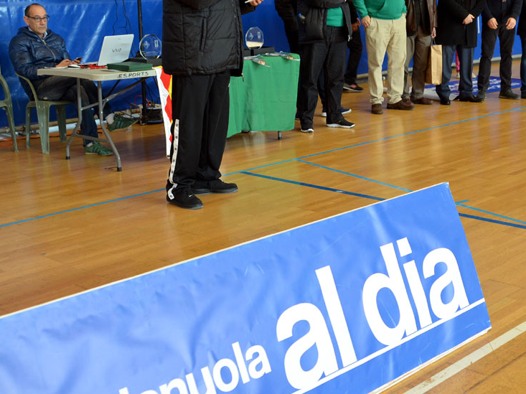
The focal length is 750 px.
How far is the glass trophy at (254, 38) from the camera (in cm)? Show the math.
Opposite edges: (254, 26), (254, 48)
Actual span ≈ 19.1 cm
Span in pixels = 48 - 26 = 22 px
Distance from the camera = focal length × actual span / span in pixels = 750 × 19.1 / 22 = 651.1 cm
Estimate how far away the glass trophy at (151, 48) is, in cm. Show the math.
Opposite edges: (150, 33), (150, 58)
Actual span ≈ 21.4 cm
Span in pixels = 58 - 33 = 25 px
Distance from the camera = focal length × actual span / span in pixels = 750 × 21.4 / 25 = 642.0 cm
